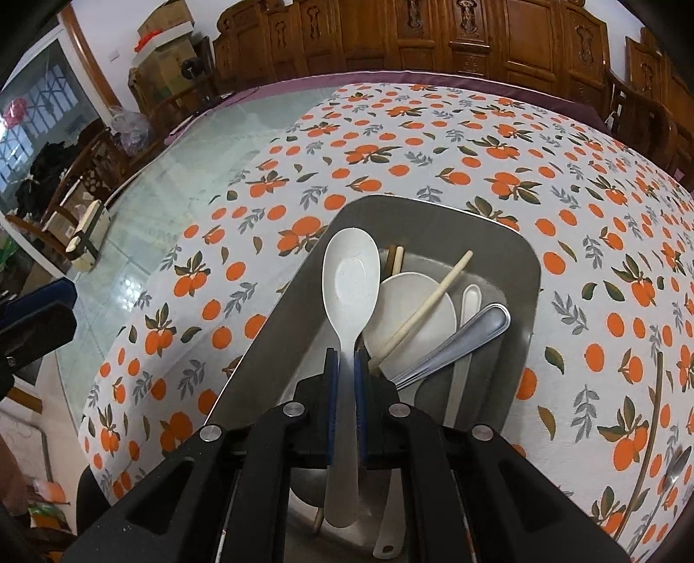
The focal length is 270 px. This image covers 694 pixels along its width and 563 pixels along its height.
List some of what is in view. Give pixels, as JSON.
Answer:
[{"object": "metal spoon", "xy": [679, 466]}]

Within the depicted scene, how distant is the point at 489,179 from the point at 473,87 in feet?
2.45

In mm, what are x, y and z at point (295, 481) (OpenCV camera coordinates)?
(-30, 116, 131)

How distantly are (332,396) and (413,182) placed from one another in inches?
8.72

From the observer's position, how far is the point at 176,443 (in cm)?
15.7

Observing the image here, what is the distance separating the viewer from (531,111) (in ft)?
0.96

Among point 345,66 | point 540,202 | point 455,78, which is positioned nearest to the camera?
point 540,202

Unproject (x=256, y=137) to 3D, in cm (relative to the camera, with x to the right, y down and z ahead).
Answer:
(-15.9, -27.8, 40.1)

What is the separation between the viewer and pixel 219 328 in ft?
0.66

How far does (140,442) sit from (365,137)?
42.7cm

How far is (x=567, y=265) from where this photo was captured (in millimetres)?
161

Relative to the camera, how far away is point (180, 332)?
210 mm

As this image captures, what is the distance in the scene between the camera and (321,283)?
0.540 ft

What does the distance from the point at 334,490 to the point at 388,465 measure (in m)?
0.04

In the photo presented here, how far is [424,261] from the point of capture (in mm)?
187

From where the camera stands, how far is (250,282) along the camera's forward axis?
0.22 meters

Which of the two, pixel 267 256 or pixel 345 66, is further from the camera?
pixel 345 66

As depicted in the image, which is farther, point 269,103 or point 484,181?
point 269,103
